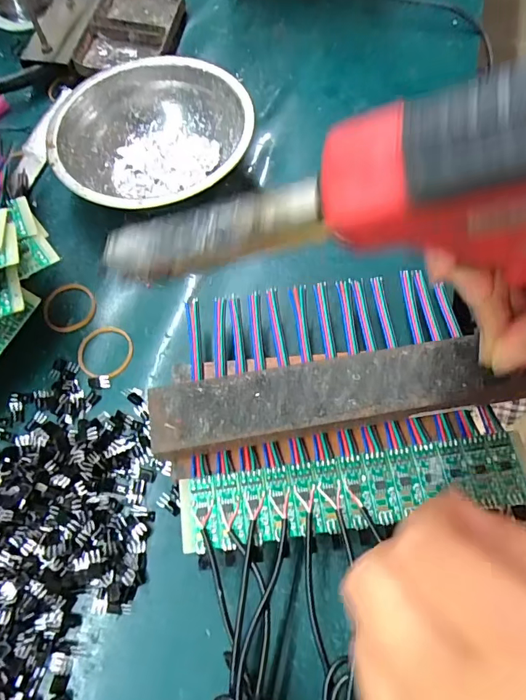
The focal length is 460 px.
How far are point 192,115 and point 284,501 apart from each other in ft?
0.902

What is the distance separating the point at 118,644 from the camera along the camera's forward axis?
20.7 centimetres

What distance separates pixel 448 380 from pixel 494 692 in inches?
5.39

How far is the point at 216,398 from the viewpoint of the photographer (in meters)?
0.214

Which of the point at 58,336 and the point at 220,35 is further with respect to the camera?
the point at 220,35

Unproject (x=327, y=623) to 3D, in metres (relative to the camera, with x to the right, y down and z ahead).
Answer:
(0.029, 0.124, 0.207)

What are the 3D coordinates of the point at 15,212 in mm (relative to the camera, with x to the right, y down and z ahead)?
(-138, -76, 253)

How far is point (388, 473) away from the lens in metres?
0.217

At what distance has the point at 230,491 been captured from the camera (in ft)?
0.708

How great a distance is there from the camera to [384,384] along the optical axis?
21.5 centimetres

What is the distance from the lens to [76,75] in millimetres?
350

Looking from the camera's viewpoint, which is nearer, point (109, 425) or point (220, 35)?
point (109, 425)

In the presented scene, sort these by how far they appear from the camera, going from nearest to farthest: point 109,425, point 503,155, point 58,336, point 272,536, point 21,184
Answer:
point 503,155
point 272,536
point 109,425
point 58,336
point 21,184

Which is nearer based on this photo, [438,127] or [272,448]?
[438,127]

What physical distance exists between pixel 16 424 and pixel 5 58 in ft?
1.077

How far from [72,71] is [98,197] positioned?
15.7cm

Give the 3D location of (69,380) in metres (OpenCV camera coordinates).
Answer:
(-0.109, 0.017, 0.257)

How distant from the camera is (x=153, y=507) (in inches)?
9.04

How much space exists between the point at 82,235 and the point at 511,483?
290mm

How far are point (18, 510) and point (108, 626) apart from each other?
0.069 meters

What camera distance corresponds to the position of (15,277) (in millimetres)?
227

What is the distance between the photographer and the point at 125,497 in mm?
230

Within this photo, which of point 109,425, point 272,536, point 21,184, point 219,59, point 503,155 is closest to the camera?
point 503,155
